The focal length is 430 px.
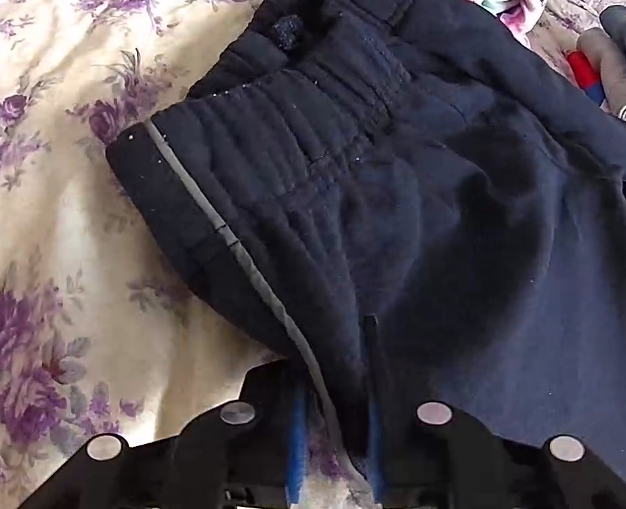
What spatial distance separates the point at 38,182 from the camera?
0.11 m

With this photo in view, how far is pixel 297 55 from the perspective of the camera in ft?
0.58

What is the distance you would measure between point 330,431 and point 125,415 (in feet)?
0.17

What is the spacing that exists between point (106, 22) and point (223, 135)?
9.4 cm

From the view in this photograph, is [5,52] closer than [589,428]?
Yes

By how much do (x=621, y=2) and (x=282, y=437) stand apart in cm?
85.8

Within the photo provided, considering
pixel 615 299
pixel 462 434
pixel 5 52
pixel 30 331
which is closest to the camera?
pixel 462 434

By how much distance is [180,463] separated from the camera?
65 mm

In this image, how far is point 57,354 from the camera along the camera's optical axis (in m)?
0.10

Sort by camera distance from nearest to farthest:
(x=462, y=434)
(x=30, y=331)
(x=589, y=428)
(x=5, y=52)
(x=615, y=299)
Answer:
(x=462, y=434), (x=30, y=331), (x=5, y=52), (x=589, y=428), (x=615, y=299)

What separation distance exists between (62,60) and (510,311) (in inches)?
8.01

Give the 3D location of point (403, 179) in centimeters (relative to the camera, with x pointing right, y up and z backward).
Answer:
(3.6, 3.0, -16.7)

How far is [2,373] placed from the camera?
0.09 meters

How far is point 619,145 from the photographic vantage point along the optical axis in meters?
0.26

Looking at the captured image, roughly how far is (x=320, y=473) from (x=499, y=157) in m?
0.17

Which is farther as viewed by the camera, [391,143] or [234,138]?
[391,143]

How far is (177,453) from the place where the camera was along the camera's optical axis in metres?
0.07

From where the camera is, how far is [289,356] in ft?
0.35

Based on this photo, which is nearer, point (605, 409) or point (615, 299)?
point (605, 409)

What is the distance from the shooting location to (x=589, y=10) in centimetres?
55.4

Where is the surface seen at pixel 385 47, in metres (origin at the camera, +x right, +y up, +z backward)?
(0.035, 0.102, -0.193)

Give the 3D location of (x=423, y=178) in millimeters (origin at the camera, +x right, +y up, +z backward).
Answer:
(46, 31, -173)

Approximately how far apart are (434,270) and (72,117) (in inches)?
5.67
